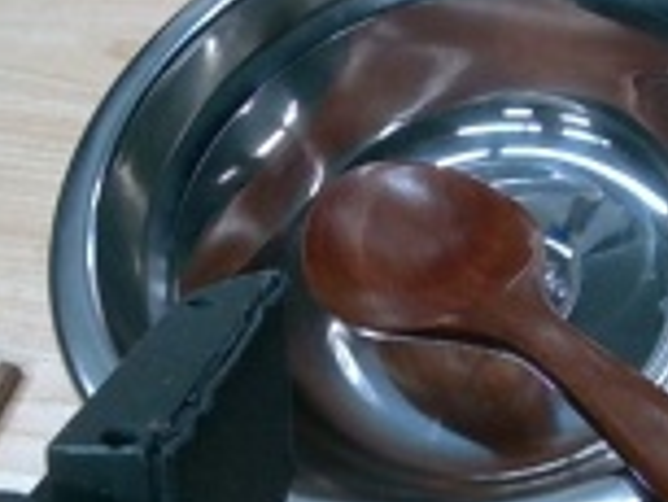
Question: Is the surface at <587, 251> at less than 9 cm from the camera?
Answer: No

Question: Is the surface at <534, 124> at less than 10 cm from the camera?
Answer: No

Question: Is the surface at <561, 176> at less than 30 cm from the camera?
Answer: Yes

